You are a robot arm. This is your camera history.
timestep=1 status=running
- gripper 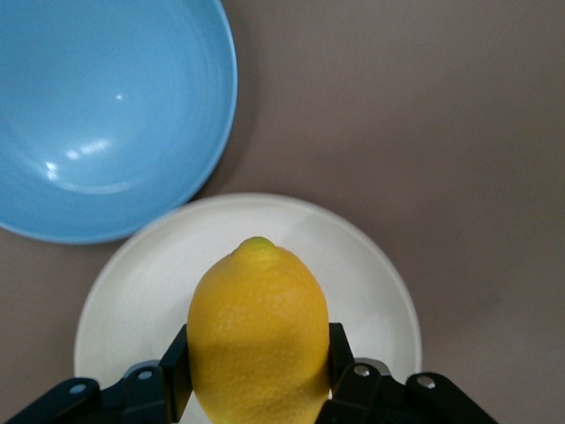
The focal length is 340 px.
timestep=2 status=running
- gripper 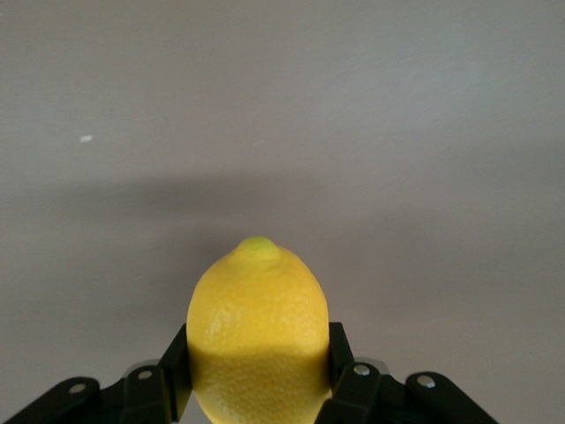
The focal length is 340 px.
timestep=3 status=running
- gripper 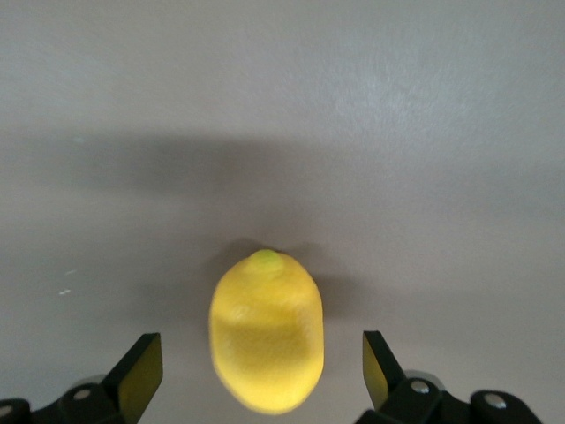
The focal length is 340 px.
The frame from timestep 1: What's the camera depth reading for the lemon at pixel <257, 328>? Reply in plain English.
12.1 centimeters or so.
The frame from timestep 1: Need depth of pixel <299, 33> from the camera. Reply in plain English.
Maybe 22.7 centimeters.
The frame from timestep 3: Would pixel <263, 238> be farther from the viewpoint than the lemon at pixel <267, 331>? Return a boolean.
true
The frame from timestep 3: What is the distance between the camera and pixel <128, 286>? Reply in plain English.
Its depth is about 22.5 centimeters.
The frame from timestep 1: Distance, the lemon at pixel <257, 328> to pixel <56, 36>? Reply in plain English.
Best guess: 21.7 centimeters.
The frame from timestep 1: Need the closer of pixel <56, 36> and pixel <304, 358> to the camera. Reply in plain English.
Pixel <304, 358> is nearer.
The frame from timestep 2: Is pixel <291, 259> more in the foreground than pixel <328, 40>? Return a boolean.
true
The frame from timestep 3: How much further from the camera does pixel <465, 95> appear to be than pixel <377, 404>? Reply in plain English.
I'd say 6.4 centimeters.
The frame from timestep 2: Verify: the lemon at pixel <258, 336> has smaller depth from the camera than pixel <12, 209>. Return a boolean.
true
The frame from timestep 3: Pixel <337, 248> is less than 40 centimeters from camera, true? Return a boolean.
true
